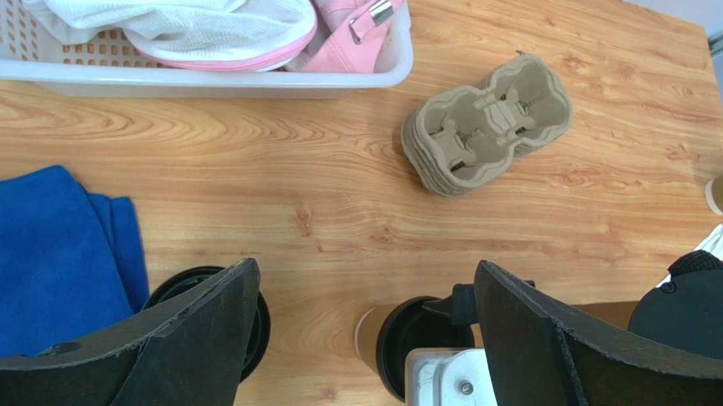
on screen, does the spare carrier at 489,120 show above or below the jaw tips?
Above

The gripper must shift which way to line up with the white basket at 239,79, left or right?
Left

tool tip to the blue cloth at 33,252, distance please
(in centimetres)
30.3 cm

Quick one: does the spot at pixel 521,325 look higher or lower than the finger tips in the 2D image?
Lower

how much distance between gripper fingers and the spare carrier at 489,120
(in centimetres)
35.7 cm

